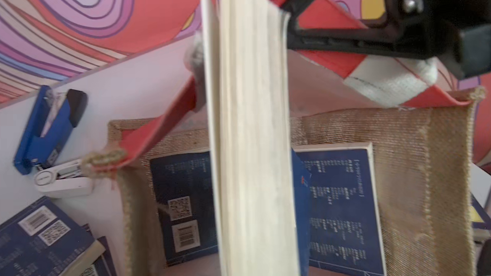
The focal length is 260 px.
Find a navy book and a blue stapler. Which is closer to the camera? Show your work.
Navy book: pixel (347, 248), depth ≈ 26.7 cm
Blue stapler: pixel (57, 111), depth ≈ 42.1 cm
Comparison: 26.7 < 42.1
Answer: navy book
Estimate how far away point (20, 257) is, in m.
0.294
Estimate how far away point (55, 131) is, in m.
0.398
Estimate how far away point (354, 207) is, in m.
0.257
